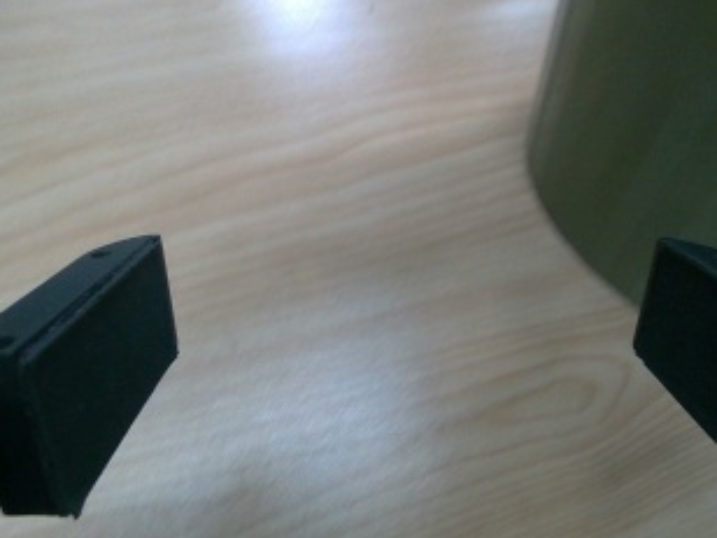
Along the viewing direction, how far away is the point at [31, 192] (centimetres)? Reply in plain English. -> The point at [31, 192] appears at a camera distance of 18.3 centimetres.
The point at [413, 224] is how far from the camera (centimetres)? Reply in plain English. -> The camera is separated from the point at [413, 224] by 17.7 centimetres.
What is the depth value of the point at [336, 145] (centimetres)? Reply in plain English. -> The camera is separated from the point at [336, 145] by 20.0 centimetres.
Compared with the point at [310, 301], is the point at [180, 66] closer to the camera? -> nope
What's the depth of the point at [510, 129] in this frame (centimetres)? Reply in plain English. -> In this image, the depth of the point at [510, 129] is roughly 20.9 centimetres.
